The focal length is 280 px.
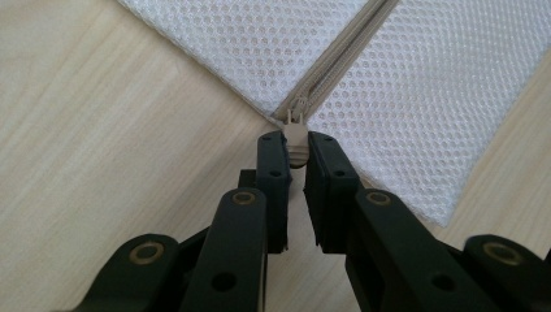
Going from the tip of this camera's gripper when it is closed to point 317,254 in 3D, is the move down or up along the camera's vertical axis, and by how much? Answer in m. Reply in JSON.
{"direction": "down", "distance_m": 0.041}

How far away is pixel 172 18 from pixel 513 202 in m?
0.181

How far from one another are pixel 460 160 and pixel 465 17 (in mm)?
73

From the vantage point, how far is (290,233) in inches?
4.80

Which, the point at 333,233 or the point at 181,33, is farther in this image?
the point at 181,33

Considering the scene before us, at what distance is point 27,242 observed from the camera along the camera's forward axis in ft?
0.353

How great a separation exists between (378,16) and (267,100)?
69 mm

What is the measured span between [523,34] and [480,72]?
0.111 feet

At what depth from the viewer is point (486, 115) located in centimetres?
13.9

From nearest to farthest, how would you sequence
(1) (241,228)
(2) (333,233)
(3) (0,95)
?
(1) (241,228) < (2) (333,233) < (3) (0,95)

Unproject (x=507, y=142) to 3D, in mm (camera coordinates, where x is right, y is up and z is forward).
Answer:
(115, 7, 139)

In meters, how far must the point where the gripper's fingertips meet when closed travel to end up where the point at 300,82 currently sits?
0.039

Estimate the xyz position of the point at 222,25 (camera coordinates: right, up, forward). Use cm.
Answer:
(-2.3, 5.8, 12.5)

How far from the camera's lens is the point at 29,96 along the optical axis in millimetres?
112

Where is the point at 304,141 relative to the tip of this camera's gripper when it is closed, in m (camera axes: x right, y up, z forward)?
(0.000, 0.007, -0.011)

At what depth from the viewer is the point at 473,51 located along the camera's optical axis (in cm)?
14.1

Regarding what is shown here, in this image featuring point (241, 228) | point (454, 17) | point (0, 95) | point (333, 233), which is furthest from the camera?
point (454, 17)

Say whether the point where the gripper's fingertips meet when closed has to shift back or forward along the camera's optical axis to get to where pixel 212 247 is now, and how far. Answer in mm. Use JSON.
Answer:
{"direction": "back", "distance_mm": 58}

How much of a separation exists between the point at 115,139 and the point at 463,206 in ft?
0.522

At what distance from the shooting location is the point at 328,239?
80mm

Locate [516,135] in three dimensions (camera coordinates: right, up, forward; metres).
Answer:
(0.120, 0.010, 0.140)

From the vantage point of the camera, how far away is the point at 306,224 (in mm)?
123

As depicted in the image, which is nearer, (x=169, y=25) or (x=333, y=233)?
(x=333, y=233)

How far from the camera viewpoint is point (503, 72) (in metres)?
0.142

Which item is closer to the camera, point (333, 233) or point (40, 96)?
point (333, 233)

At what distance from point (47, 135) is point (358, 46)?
0.456ft

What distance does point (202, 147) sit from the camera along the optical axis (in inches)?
4.72
